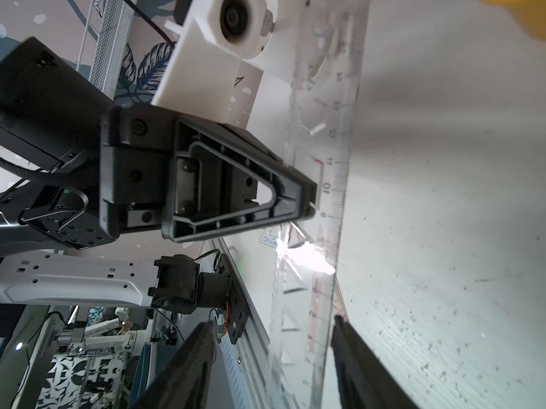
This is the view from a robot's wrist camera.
Looking through the camera, the spot at column 42, row 95 is about 13.6 centimeters away.
The spot at column 234, row 390 sits 35.7 centimeters from the camera.
The range from the camera to the spot at column 244, row 225 is 10.3 centimeters.
The estimated depth of the spot at column 499, row 141 from the camera is 15.7 centimeters.
Looking at the spot at column 514, row 264 and the spot at column 437, row 270, the camera sits closer to the spot at column 514, row 264.
The spot at column 446, row 393 has a depth from the camera of 15.1 centimeters.
Going straight from the spot at column 244, row 225 to the spot at column 234, row 390 covers 36.7 centimeters.
